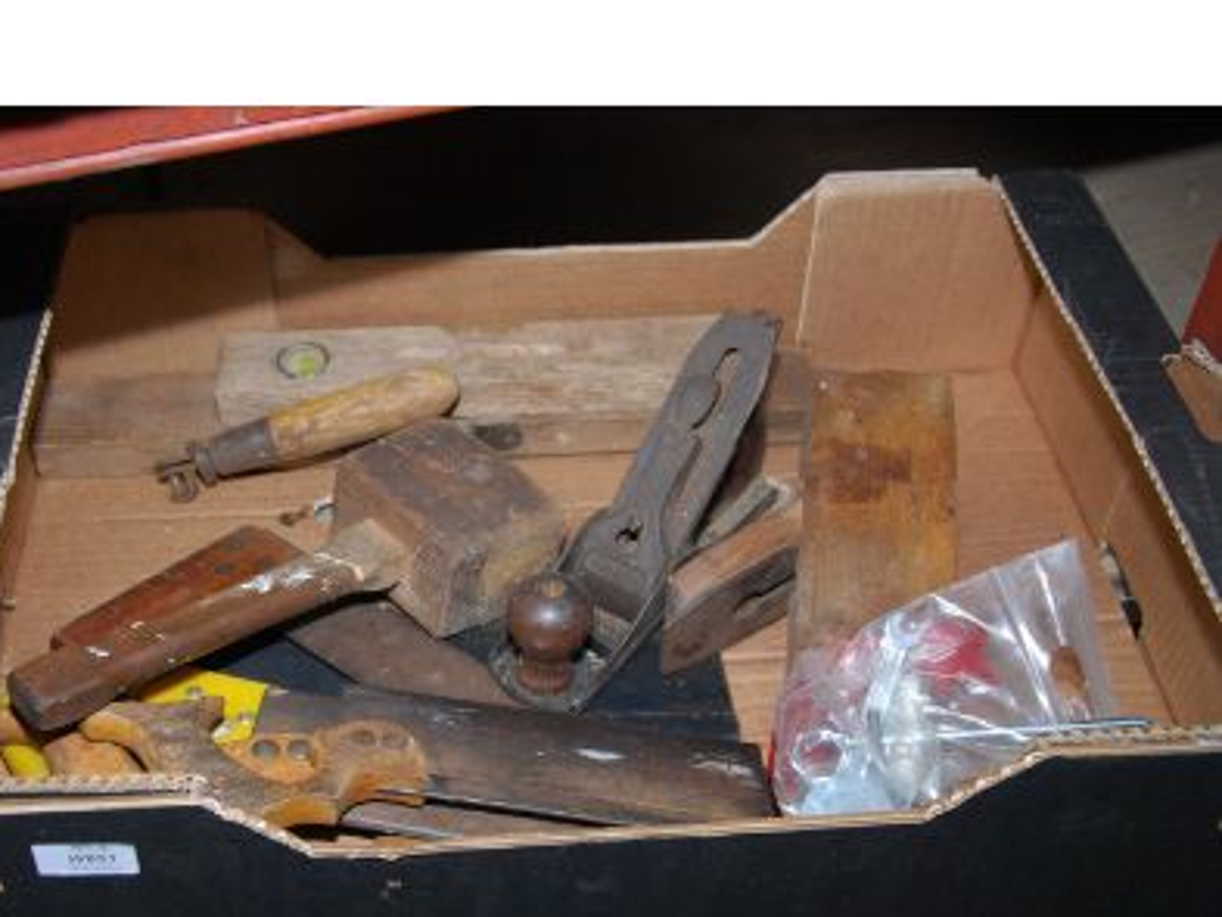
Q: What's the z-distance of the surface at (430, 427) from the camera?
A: approx. 122.0 centimetres
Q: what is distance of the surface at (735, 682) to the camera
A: approx. 117.8 centimetres
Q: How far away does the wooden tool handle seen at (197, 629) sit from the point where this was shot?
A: approx. 110.4 centimetres
